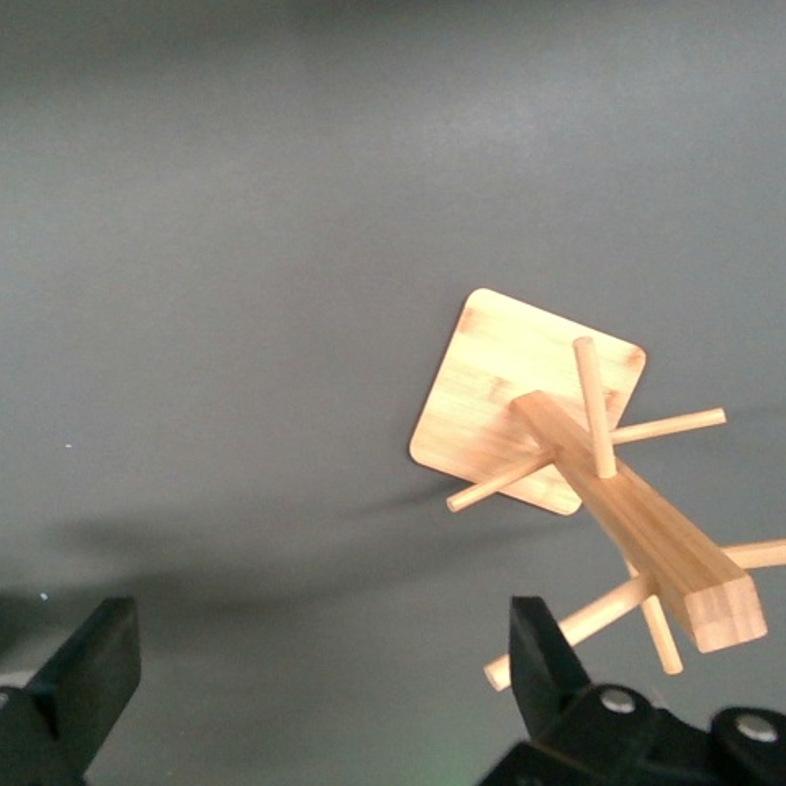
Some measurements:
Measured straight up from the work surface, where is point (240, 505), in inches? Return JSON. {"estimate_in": 0.0}
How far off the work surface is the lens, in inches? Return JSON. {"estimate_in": 21.6}
